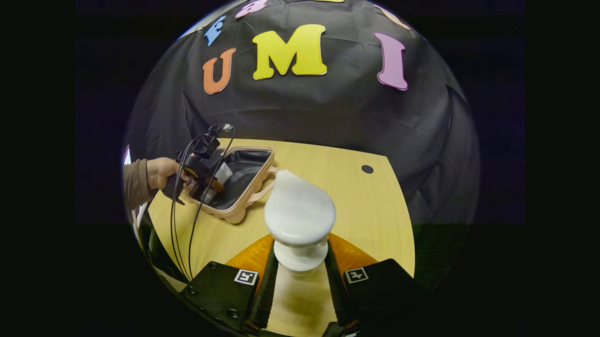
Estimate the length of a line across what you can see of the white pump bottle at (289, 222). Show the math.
Physical size: about 3.6 cm
Opposite edges: (264, 216), (329, 232)
Apparent size = sqrt((329 - 264)^2 + (232 - 216)^2) = 67 px
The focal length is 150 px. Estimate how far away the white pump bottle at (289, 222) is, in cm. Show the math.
Depth = focal length * physical size / apparent size = 150 * 3.6 / 67 = 8.1 cm
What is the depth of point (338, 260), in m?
0.096
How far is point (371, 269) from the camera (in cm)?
7.1
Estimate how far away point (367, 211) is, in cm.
43.3
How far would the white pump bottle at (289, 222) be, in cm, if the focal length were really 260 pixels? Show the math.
Depth = focal length * physical size / apparent size = 260 * 3.6 / 67 = 14.0 cm
